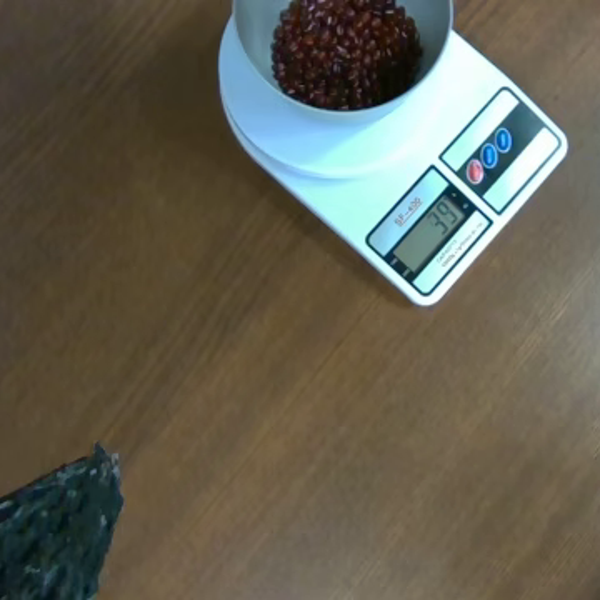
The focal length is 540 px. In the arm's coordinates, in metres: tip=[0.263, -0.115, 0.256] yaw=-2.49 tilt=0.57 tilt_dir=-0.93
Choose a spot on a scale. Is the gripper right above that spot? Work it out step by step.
Scale: pixel (415, 180)
Going straight down, the gripper lands at: (377, 396)
Gap right in the image ≈ 0.023 m
Gap up in the image ≈ 0.139 m
Image right, in the arm's axes = (cos(yaw), sin(yaw)) = (cos(-2.49), sin(-2.49)) = (-0.795, -0.606)
Image up, in the arm's axes = (-sin(yaw), cos(yaw)) = (0.606, -0.795)
Move = gap right · image right + gap up · image up = 0.023 · (-0.795, -0.606) + 0.139 · (0.606, -0.795) = (0.066, -0.124) m
New position = tip + move = (0.263, -0.115) + (0.066, -0.124) = (0.329, -0.239) m
Distance to move = √(0.066² + (-0.124)²) = 0.140 m
Lined up (within 0.02 m)? 0.140 ≥ 0.02, so no
